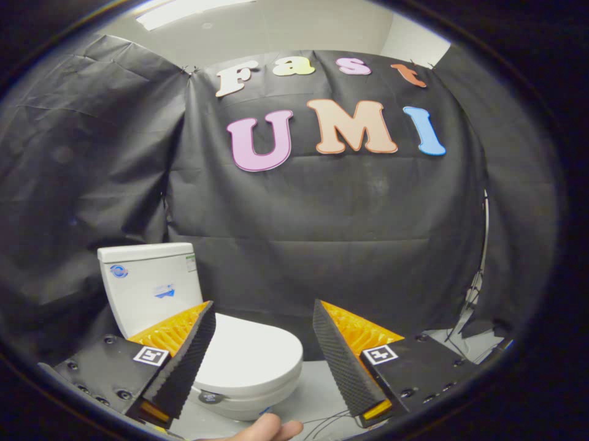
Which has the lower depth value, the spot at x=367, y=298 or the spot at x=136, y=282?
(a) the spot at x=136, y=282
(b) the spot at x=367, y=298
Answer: (a) the spot at x=136, y=282
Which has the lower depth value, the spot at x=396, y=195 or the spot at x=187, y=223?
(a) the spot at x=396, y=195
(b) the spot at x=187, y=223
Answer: (a) the spot at x=396, y=195
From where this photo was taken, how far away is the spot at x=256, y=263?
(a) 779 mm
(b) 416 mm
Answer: (a) 779 mm
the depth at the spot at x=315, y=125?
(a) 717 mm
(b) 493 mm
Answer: (a) 717 mm
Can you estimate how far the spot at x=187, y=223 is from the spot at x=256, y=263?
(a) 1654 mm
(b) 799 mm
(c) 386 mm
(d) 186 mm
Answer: (c) 386 mm
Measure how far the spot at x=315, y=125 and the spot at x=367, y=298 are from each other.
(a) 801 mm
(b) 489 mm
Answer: (a) 801 mm
